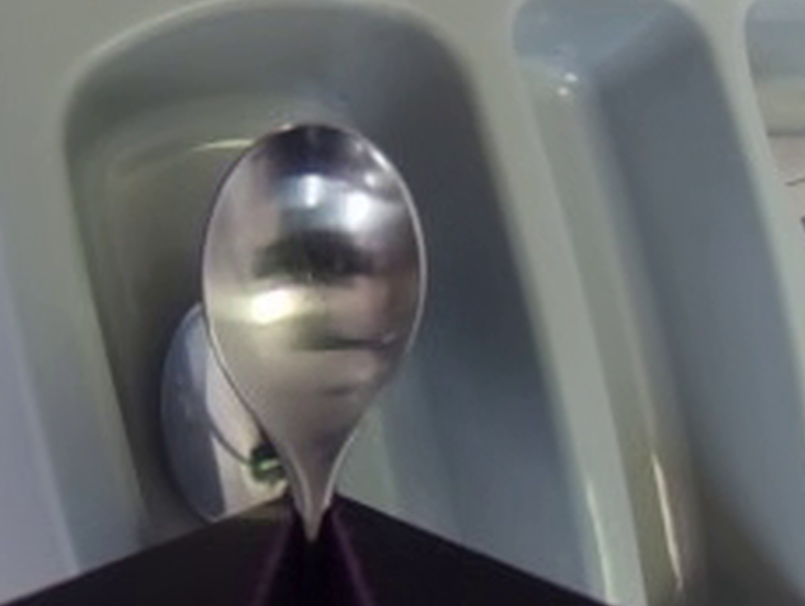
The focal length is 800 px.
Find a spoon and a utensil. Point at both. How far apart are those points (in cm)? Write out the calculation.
Spoon: pixel (309, 267), depth ≈ 9.4 cm
Utensil: pixel (225, 467), depth ≈ 11.1 cm
Gap in the image plane ≈ 3.0 cm
Depth gap = 11.1 − 9.4 = 1.7 cm
Distance = √(gap in the image plane² + depth gap²) = √(3.0² + 1.7²) = 3.4 cm
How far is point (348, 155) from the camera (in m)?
0.10
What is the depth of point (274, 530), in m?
0.09
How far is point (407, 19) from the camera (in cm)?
10.8
